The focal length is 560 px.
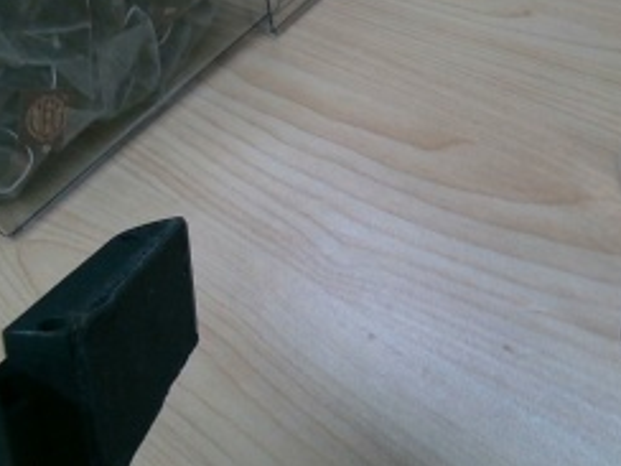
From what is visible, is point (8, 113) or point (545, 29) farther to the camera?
point (545, 29)

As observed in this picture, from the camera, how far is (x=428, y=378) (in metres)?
0.161

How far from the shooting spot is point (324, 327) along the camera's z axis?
0.175m

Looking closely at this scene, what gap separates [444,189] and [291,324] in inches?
2.99

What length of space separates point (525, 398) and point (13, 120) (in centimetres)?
18.4

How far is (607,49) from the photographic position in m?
0.242

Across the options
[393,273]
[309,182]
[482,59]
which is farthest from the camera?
[482,59]

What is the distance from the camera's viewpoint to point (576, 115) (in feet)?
0.717

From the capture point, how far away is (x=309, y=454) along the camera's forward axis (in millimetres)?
153

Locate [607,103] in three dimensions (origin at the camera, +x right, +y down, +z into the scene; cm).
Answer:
(12.5, -5.5, 22.2)

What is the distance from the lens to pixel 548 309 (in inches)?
6.64

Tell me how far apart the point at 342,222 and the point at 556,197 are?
79 mm

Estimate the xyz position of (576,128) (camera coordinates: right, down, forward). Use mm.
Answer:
(108, -42, 215)

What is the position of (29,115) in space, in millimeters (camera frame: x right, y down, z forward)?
(-93, -39, 195)

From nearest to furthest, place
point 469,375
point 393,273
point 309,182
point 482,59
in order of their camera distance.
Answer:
point 469,375 → point 393,273 → point 309,182 → point 482,59

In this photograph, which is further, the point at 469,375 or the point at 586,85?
the point at 586,85

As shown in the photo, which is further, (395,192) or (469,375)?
(395,192)

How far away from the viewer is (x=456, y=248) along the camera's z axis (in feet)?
0.612

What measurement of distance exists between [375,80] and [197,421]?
15.9 cm

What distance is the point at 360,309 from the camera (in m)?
0.177

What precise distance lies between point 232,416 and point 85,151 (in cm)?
11.9

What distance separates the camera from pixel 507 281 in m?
0.177

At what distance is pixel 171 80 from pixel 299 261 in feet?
0.339
